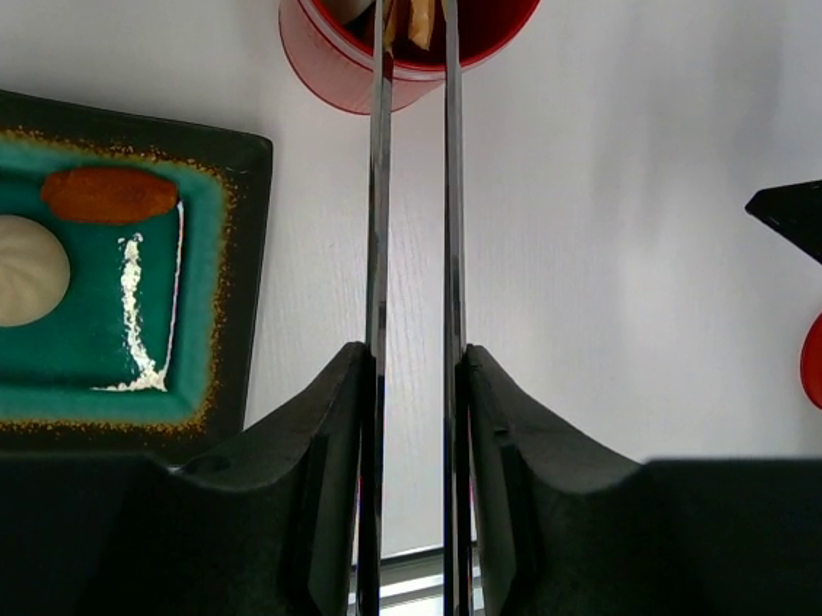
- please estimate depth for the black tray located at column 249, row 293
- 33.9 cm
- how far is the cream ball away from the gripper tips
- 25.4 cm
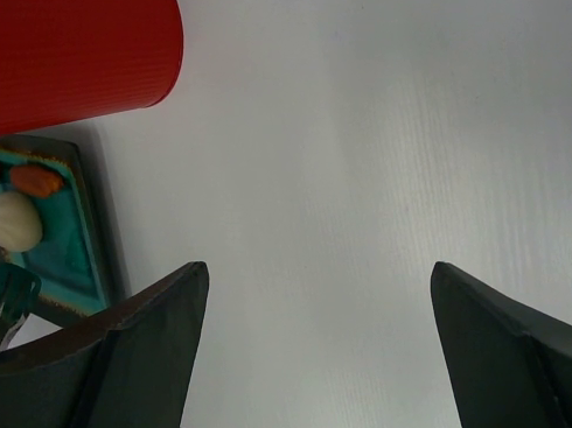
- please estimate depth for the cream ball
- 41.9 cm
